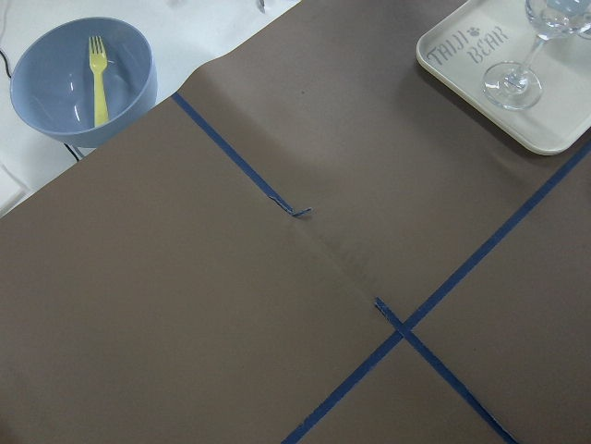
[request] Which has the larger distance to the camera, the surface at x=311, y=332 or the surface at x=130, y=139?
[reply] surface at x=130, y=139
[request] Need the camera-distance difference: the surface at x=223, y=49 minus the surface at x=537, y=325. In cm, please. Digits only.
[reply] 26.0
[request] I want the one farther from the camera, the surface at x=90, y=66 or the surface at x=170, y=107.
[reply] surface at x=90, y=66
[request] How far into the scene is the surface at x=450, y=190, counting from the camera, in cm? Digits only.
[reply] 48.1
[request] Determine the distance from the surface at x=223, y=49 to the surface at x=90, y=66. In cm, please. Digits only.
[reply] 19.8
